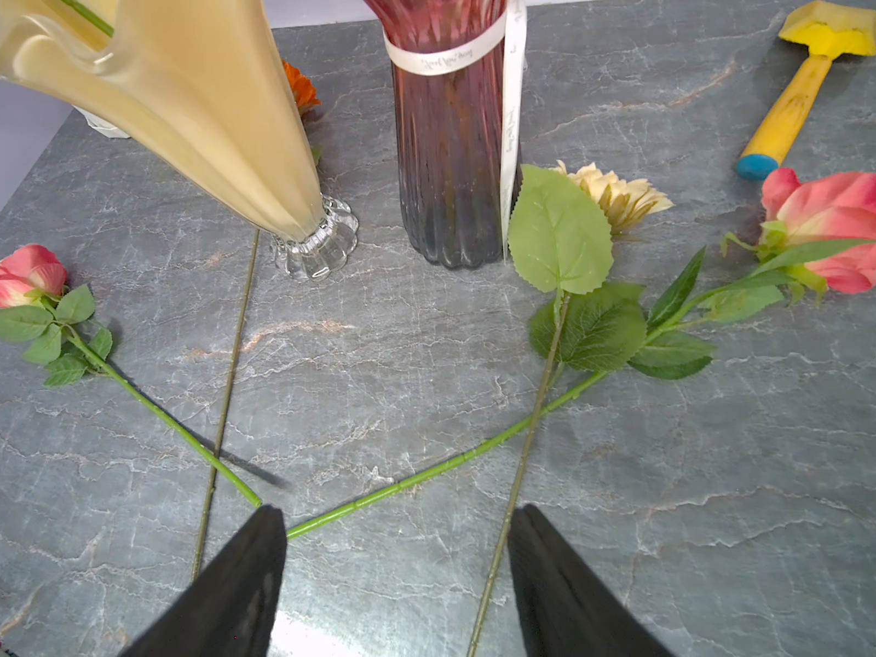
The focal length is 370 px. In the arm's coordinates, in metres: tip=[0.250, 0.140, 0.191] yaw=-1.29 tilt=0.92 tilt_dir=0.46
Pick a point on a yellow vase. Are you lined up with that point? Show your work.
Yellow vase: pixel (184, 78)
Where the gripper would land if lowered vertically: (452, 515)
Gap right in the picture ≈ -0.101 m
Gap up in the picture ≈ 0.175 m
Picture right, in the arm's axes = (cos(yaw), sin(yaw)) = (cos(-1.29), sin(-1.29)) = (0.277, -0.961)
Picture up, in the arm's axes = (-sin(yaw), cos(yaw)) = (0.961, 0.277)
Move = gap right * picture right + gap up * picture up = -0.101 * (0.277, -0.961) + 0.175 * (0.961, 0.277) = (0.140, 0.146) m
New position = tip + move = (0.250, 0.140) + (0.140, 0.146) = (0.390, 0.286) m
Distance to move = sqrt(0.140^2 + 0.146^2) = 0.202 m
Lined up (within 0.02 m)? 0.202 >= 0.02, so no
